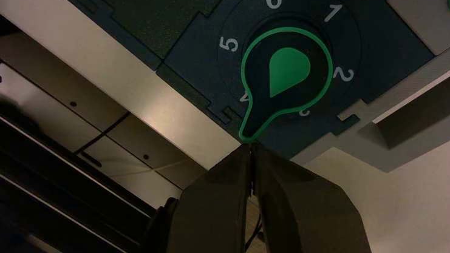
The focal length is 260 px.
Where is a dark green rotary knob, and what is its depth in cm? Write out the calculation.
Position in the image: (289, 70)
Endpoints: (252, 40), (295, 111)
Apparent span = √((295 − 252)² + (111 − 40)²) = 83 px
Real span ≈ 3.9 cm
Depth = focal length × real span ÷ apparent span = 260 × 3.9 ÷ 83 = 12.2 cm
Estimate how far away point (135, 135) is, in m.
0.45
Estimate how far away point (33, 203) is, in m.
0.28
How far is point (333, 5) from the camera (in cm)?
11.9
